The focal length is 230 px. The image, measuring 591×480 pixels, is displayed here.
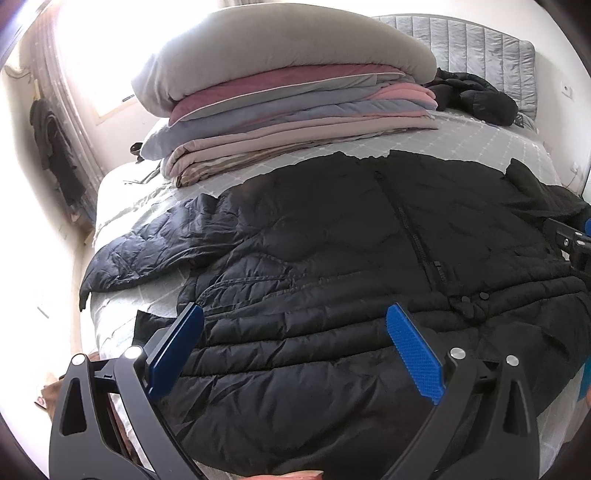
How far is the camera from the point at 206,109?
0.474m

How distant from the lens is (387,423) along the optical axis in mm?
95

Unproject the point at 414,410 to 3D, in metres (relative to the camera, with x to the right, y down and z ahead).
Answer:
(0.073, 0.102, 0.096)

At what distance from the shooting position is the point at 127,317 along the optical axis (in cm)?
24.9

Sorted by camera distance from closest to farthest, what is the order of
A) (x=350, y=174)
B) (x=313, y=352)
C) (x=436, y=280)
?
(x=313, y=352), (x=436, y=280), (x=350, y=174)

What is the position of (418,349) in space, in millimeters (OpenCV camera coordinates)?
(50, 43, 74)

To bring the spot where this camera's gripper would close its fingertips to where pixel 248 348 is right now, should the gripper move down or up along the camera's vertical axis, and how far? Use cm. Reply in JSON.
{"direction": "down", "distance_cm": 3.8}

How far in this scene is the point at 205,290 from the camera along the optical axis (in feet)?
0.797

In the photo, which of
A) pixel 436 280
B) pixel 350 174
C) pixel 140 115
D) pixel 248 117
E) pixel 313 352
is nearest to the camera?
pixel 313 352

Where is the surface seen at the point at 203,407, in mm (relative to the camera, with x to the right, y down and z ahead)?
(-59, 108, 114)

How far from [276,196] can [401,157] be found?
29.5cm

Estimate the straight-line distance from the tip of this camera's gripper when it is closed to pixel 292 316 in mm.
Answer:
37

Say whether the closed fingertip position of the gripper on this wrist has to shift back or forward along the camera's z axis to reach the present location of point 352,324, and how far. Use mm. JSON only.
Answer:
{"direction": "forward", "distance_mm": 24}

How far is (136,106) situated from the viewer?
1.373 meters

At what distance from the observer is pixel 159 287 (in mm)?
287

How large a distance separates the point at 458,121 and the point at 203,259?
1.031 m

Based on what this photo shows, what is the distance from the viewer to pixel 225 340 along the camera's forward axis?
14.9cm

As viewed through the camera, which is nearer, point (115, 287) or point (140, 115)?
point (115, 287)

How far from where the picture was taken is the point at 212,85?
44.7cm

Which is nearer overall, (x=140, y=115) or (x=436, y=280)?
(x=436, y=280)

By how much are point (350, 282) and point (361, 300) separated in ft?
0.100

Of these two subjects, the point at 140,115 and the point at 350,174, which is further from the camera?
the point at 140,115

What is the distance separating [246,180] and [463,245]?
385 mm

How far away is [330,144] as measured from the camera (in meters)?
0.575

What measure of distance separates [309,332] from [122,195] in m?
0.790

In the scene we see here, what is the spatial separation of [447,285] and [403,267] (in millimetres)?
55

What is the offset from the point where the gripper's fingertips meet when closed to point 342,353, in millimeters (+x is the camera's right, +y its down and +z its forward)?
(33, 39, 7)
